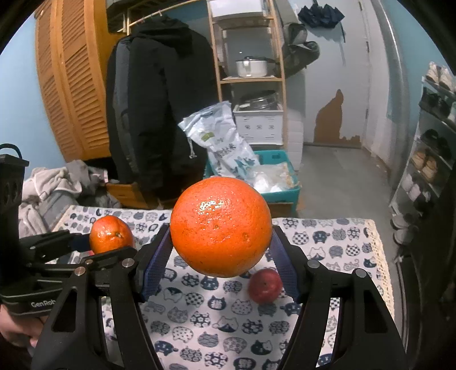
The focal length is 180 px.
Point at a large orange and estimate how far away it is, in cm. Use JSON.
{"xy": [221, 228], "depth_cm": 9.0}
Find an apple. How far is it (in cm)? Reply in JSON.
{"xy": [265, 284], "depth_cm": 28.0}
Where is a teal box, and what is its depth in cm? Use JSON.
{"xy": [268, 157], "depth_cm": 76.2}
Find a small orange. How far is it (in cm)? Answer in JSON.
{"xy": [110, 233], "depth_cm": 12.7}
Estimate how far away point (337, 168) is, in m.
1.19
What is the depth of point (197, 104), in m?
0.65
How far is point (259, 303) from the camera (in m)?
0.27
